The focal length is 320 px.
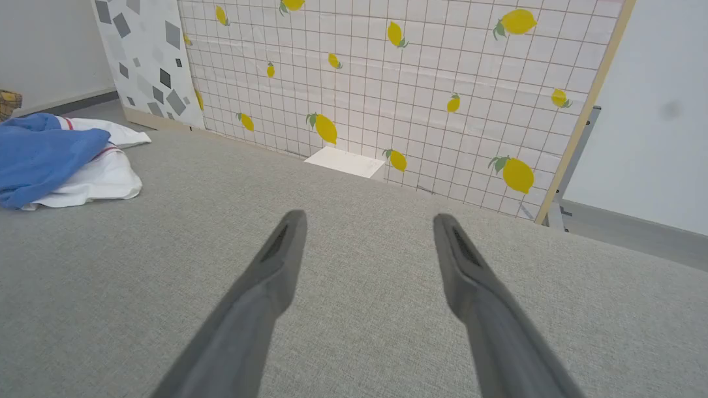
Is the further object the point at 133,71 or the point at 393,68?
the point at 133,71

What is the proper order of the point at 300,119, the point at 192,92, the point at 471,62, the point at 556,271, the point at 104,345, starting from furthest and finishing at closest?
the point at 192,92 → the point at 300,119 → the point at 471,62 → the point at 556,271 → the point at 104,345

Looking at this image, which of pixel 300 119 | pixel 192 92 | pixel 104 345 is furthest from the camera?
pixel 192 92

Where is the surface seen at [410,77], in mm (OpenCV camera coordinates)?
(148, -323, 843)

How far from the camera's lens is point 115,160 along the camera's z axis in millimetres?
432

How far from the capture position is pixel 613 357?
0.789ft

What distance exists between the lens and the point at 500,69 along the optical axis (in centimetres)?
73.9

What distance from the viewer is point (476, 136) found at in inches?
32.93

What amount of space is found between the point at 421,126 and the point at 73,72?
183.5cm

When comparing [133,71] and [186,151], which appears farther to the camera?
[133,71]

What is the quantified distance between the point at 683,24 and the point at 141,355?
1130mm

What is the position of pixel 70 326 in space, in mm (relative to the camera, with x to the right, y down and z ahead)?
(-221, 100, 247)

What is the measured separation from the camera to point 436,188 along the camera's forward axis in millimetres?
955

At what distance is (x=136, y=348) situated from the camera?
0.233 m

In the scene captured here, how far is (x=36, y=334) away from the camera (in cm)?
24.1

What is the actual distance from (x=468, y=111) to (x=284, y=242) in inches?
32.32

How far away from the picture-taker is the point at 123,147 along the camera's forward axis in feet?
1.685

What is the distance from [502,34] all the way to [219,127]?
1039 millimetres

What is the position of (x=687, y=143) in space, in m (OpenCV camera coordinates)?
(0.854, -0.142, 0.780)

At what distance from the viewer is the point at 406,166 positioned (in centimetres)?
97.5

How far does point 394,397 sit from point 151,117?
5.342ft

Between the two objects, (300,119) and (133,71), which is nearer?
(300,119)

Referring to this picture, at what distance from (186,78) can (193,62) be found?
0.088 m
